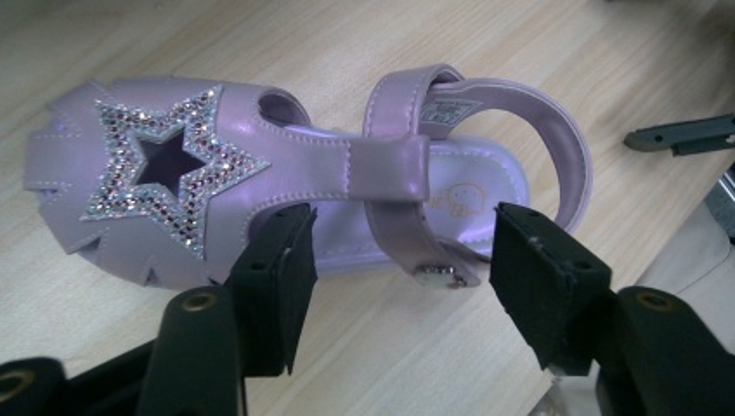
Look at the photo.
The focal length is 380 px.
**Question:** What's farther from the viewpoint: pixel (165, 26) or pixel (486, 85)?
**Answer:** Pixel (165, 26) lies farther out.

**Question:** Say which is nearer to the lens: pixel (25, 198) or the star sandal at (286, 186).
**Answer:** The star sandal at (286, 186) is closest.

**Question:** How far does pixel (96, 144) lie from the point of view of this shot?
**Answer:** Around 10.2 cm.

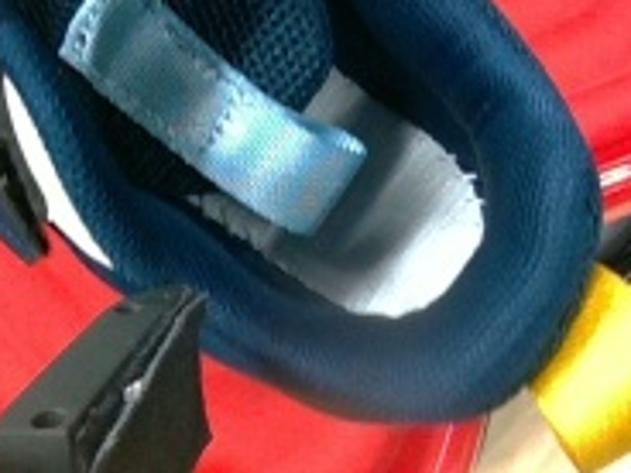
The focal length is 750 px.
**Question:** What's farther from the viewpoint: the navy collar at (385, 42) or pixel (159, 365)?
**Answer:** The navy collar at (385, 42) lies farther out.

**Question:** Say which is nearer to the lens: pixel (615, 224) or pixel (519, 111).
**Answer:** Pixel (519, 111) is closest.

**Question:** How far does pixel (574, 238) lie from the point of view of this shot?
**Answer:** Around 9.5 cm.

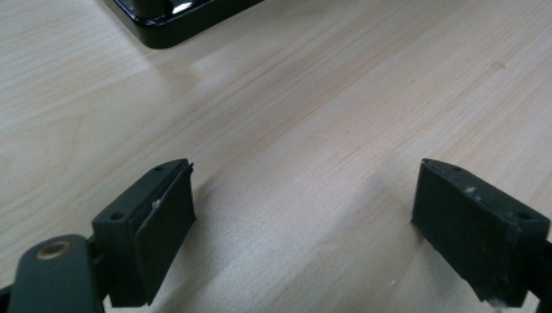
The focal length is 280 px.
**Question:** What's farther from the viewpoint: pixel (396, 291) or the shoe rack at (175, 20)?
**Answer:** The shoe rack at (175, 20) lies farther out.

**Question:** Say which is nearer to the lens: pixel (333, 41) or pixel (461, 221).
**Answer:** Pixel (461, 221) is closest.

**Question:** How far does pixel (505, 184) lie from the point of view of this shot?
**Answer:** Around 10.9 cm.

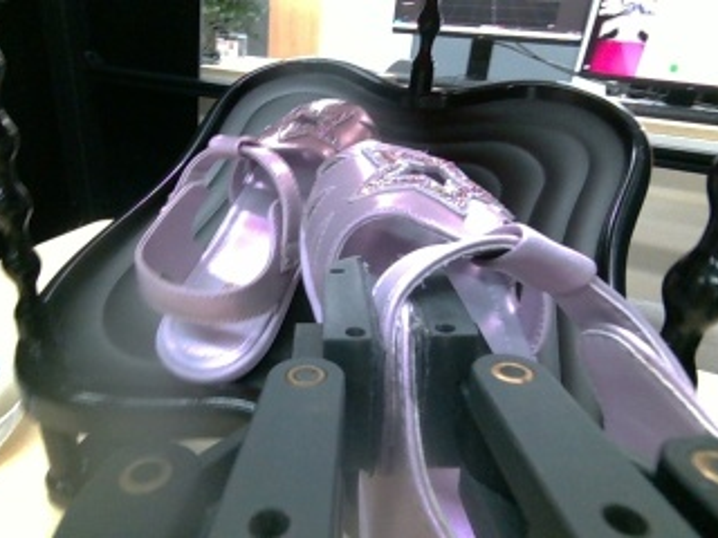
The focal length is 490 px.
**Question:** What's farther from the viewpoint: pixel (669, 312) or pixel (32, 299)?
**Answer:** Pixel (32, 299) lies farther out.

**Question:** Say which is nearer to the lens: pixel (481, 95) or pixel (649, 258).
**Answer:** Pixel (481, 95) is closest.

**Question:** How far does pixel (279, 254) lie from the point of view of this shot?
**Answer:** Around 19.3 cm.

